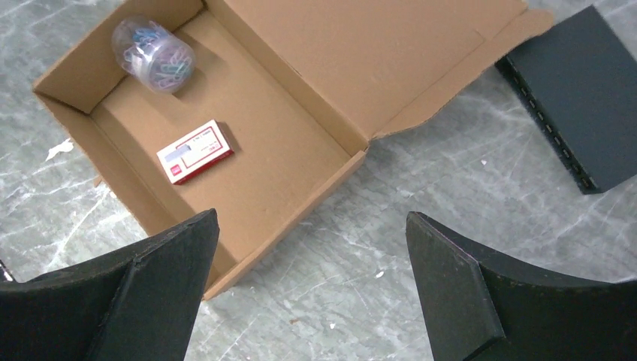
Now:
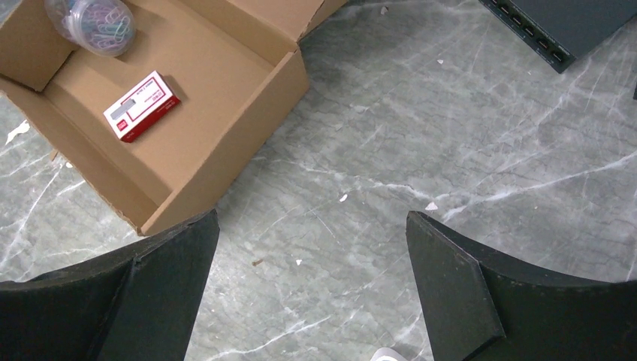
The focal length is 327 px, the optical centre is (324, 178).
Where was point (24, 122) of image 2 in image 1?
[67, 140]
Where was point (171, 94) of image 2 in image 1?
[228, 147]
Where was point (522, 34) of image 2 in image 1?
[559, 153]
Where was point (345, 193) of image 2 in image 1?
[381, 270]
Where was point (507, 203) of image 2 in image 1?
hidden
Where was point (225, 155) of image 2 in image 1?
[285, 231]
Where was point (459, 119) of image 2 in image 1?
[491, 219]
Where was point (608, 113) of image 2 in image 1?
[616, 238]
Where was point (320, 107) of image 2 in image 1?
[369, 185]
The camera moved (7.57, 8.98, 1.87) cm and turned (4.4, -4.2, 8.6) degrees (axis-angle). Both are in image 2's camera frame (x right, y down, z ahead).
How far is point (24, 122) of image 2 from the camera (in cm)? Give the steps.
In image 1: (67, 140)
Lens distortion: small
Corrected for the turn = (67, 140) rotated by (-4.4, 4.2, -8.6) degrees = (103, 201)
Disparity in x = 103 - 24 = 79 px
Pixels from centre = 103 - 324 = -221 px
Depth = (focal length × move right - pixels from centre × move ahead) / disparity = (327 × 7.57 - (-221) × 1.87) / 79 = (2475.39 - (-413.27)) / 79 = 2888.66 / 79 = 36.6 cm
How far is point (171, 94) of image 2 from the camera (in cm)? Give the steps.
In image 1: (228, 147)
Lens distortion: small
Corrected for the turn = (228, 147) rotated by (-4.4, 4.2, -8.6) degrees = (252, 185)
Disparity in y = 185 - 94 = 91 px
Pixels from centre = 185 - 178 = 7 px
Depth = (focal length × move down - pixels from centre × move ahead) / disparity = (327 × 8.98 - 7 × 1.87) / 91 = (2936.46 - 13.09) / 91 = 2923.37 / 91 = 32.1 cm
